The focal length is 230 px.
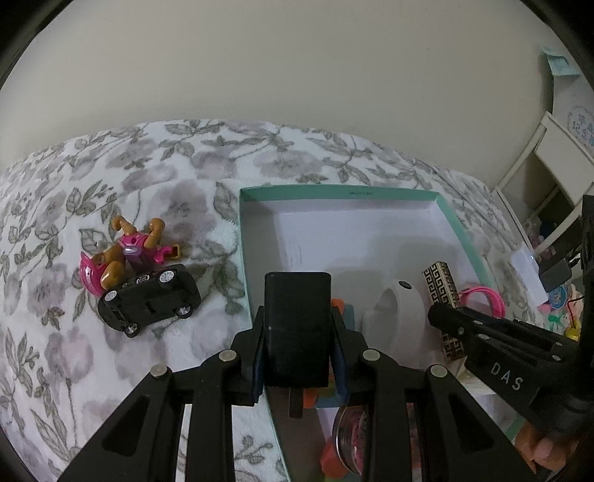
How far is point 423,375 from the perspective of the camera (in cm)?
6.8

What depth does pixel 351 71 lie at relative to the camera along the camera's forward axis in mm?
244

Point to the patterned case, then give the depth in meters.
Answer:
(441, 285), 0.152 meters

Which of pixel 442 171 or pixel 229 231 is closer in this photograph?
pixel 229 231

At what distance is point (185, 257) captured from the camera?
16.1cm

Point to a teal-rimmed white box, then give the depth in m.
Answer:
(334, 191), 0.194 m

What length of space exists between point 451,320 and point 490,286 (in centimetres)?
10.4

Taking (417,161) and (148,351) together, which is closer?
(148,351)

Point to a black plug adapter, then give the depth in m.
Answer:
[297, 318], 0.095 m

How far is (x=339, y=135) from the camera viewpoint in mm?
302

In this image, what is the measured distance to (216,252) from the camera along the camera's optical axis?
169mm

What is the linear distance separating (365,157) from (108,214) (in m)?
0.317

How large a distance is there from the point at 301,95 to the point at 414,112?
0.190 metres

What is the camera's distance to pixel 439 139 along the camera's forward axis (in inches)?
12.68

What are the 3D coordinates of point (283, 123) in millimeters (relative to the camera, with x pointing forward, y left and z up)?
(309, 20, 202)

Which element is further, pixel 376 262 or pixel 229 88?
pixel 229 88

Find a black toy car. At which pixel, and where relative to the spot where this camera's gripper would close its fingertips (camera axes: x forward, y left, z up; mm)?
[148, 300], offset (-16, 89, 7)

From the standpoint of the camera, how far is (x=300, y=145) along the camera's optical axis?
0.268 metres

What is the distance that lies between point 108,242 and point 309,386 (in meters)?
0.197

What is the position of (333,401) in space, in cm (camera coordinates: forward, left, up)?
(10.8, -2.1, -8.3)

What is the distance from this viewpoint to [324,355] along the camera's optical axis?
9.2cm
